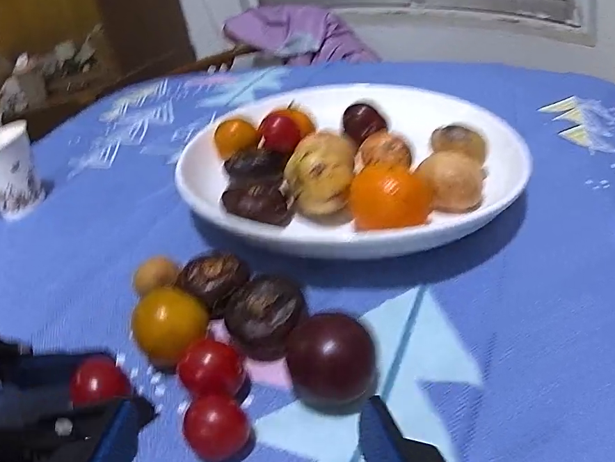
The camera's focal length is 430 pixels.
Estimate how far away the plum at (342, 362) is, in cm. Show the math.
True size ≈ 3.8 cm
Edges: (285, 362), (378, 362)
Size in pixels = 378 − 285 = 93 px
Depth = focal length × true size / size in pixels = 430 × 3.8 / 93 = 17.6 cm
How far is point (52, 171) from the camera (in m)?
0.471
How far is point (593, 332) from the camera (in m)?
0.170
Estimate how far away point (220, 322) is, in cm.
23.0
